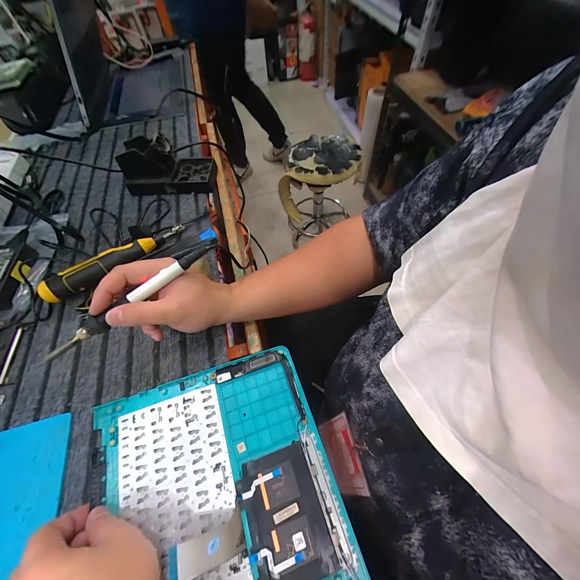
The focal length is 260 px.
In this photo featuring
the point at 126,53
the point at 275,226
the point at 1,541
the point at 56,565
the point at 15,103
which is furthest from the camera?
the point at 275,226

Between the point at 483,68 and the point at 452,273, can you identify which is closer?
the point at 452,273

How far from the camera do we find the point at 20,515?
0.849 ft

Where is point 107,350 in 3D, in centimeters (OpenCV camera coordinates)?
(-24.6, 8.1, 34.6)

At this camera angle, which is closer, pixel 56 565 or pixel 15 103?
pixel 56 565

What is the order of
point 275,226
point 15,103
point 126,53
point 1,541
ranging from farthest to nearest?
point 275,226 → point 126,53 → point 15,103 → point 1,541

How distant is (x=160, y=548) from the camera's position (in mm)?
237

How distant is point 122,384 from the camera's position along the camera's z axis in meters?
0.323

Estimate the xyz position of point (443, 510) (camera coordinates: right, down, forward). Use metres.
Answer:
(0.136, 0.195, 0.227)

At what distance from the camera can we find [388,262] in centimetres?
33.8

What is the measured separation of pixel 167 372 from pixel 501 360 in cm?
33.9

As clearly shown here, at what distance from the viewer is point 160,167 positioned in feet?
1.528

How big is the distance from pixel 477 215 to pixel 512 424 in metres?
0.152

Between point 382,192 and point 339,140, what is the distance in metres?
0.427

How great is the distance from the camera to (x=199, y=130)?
0.627 metres

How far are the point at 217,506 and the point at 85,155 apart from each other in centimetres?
73.7

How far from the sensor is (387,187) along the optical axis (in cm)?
139.6

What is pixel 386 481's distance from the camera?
29.3 cm

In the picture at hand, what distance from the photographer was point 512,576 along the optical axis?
0.170 m

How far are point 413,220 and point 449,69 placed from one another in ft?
3.827

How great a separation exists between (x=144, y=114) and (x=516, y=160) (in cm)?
76.8

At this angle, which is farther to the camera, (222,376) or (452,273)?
(222,376)

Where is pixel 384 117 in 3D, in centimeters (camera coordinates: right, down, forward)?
(46.5, -84.8, 126.7)
